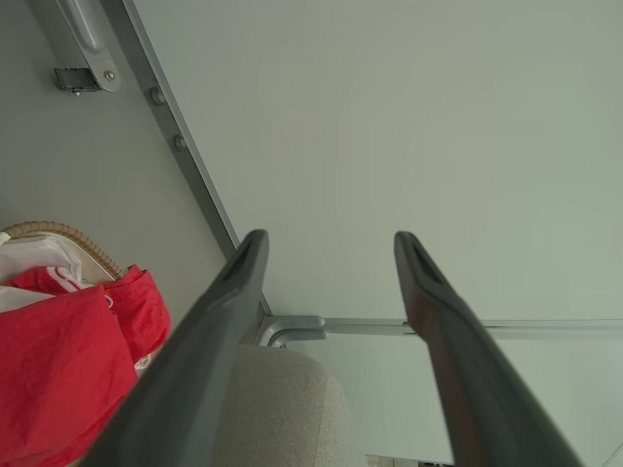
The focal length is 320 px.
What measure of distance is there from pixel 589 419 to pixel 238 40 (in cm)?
147.3

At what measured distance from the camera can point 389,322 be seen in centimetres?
89.1

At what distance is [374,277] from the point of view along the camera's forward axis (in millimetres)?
790

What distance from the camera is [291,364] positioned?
643 mm

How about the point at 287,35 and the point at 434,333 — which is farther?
the point at 287,35

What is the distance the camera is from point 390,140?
1.838ft

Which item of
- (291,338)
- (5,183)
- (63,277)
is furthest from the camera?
(291,338)

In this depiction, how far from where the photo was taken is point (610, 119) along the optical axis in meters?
0.450

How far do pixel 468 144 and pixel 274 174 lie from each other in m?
0.372

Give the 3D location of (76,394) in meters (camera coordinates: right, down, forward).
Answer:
(-0.227, 0.156, 0.309)

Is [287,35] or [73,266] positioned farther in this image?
[287,35]

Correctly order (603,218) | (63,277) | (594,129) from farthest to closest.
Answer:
(603,218), (594,129), (63,277)

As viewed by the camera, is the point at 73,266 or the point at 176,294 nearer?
the point at 73,266

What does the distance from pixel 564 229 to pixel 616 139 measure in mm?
187

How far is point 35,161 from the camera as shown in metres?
0.438

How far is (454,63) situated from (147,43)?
0.516 metres

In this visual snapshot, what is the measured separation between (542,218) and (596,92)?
237 mm

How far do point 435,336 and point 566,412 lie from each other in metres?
1.336

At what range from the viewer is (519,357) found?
33.75 inches

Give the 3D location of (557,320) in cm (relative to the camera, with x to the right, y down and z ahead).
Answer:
(60.3, 21.5, 74.9)

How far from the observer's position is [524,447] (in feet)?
0.159

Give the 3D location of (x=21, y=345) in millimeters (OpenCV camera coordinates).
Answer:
(-258, 100, 281)

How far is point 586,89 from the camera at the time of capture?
435 millimetres
